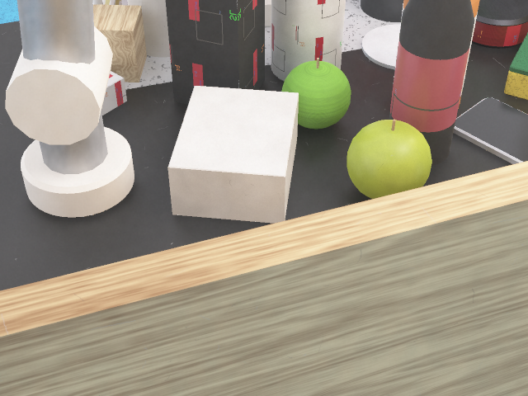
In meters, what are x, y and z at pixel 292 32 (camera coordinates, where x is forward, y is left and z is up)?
(0.817, -0.028, 0.163)

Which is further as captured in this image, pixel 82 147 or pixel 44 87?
pixel 82 147

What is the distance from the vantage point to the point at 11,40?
930mm

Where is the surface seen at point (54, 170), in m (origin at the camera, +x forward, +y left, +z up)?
(0.705, 0.178, 0.023)

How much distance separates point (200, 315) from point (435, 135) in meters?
0.491

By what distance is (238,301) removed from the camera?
296 millimetres

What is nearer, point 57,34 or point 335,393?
point 335,393

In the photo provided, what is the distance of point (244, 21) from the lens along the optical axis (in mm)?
767

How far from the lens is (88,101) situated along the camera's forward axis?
638 mm

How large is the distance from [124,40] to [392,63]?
11.15 inches

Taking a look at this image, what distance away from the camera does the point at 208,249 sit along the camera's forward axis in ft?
0.972

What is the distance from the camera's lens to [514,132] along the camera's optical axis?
791mm

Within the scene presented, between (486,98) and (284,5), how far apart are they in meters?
0.223

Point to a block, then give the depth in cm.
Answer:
[123,38], 83.2 cm

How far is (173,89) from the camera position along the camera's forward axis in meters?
0.830

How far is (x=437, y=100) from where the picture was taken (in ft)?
2.349

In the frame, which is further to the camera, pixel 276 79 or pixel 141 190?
pixel 276 79

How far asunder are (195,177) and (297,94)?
0.451 feet
